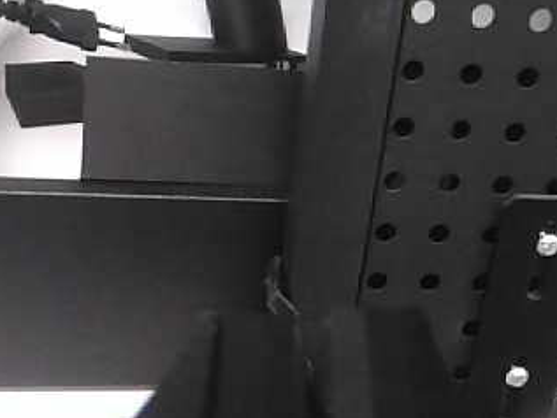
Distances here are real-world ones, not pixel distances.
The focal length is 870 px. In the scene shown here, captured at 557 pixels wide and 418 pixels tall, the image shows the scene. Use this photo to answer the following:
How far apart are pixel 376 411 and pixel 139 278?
19.4 centimetres

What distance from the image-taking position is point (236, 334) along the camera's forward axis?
0.354ft

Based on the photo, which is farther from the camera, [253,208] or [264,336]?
[253,208]

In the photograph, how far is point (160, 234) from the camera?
271mm

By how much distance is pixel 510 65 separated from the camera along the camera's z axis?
0.737 feet

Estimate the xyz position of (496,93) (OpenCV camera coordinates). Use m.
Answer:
(0.058, -0.031, 0.228)

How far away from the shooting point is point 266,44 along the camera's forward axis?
574 millimetres

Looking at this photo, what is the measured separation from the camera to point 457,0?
215mm

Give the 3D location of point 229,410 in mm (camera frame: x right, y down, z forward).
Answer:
(-5, 21, 94)

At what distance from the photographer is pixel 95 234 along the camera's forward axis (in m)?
0.27

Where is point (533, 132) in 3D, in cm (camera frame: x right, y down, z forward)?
(7.0, -2.1, 23.4)

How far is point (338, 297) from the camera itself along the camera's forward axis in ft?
0.82

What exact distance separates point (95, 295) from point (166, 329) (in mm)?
26

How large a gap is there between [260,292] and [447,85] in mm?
99

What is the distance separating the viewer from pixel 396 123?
0.763 ft

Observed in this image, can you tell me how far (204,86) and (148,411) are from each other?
199 millimetres

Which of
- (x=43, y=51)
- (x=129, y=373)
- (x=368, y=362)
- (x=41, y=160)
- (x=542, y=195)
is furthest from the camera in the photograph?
(x=43, y=51)

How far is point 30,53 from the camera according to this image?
503 millimetres

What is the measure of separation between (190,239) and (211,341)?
0.17 m

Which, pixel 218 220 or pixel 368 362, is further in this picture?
pixel 218 220

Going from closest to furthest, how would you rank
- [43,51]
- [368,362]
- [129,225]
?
[368,362] < [129,225] < [43,51]

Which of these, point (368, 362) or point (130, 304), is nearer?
point (368, 362)

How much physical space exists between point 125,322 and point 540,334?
0.13 metres
